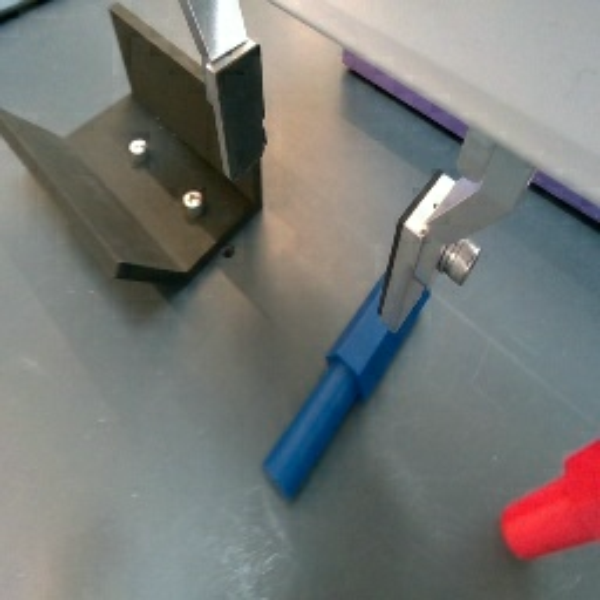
Estimate depth: the point at [507, 254]. (Unit: cm) Leave out the unit.
20.2

Estimate depth: the point at [146, 99]. (Unit: cm) Leave out the unit.
23.5

Estimate depth: the point at [380, 519]. (Unit: cm) Leave out the unit.
14.3

